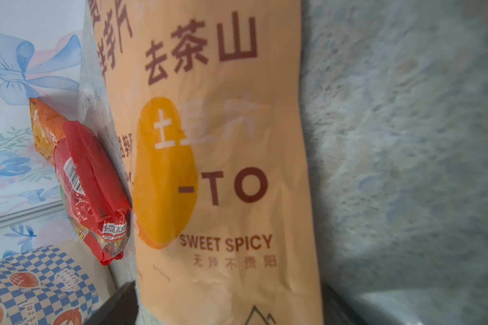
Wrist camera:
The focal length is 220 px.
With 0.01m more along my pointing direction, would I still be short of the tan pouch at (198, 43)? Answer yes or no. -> Yes.
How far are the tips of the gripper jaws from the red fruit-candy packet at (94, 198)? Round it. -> The red fruit-candy packet at (94, 198) is 22cm away.
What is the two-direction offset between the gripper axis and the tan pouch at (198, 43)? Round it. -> Go 1cm left and 9cm up.
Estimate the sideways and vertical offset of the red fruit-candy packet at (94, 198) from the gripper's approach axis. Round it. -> Go 16cm left and 5cm down.
